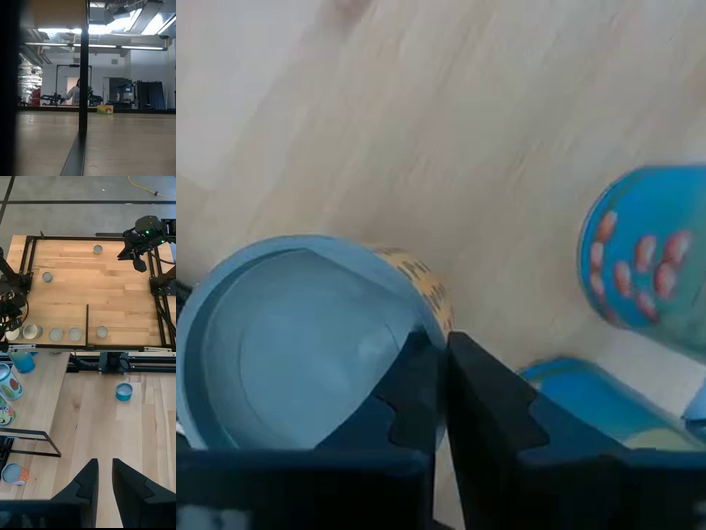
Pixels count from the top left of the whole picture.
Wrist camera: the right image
**Quick one: point (262, 176) nearer the lens than point (453, 62)?**
No

**Give me the depth of the grey-topped can at (300, 346). Answer in cm. Tell me briefly.**
Close to 12.0 centimeters.

**Tell me the distance from the camera to point (420, 124). Answer in cm. Tell me briefly.**
Roughly 16.6 centimeters from the viewpoint.

**Tell me how far it is between the grey-topped can at (300, 346) and point (453, 62). Answer in cm. Tell me briefly.**
I get 10.9 centimeters.

**how far between point (420, 124) and point (602, 378)
Answer in cm. Tell me briefly.**
Around 11.1 centimeters.

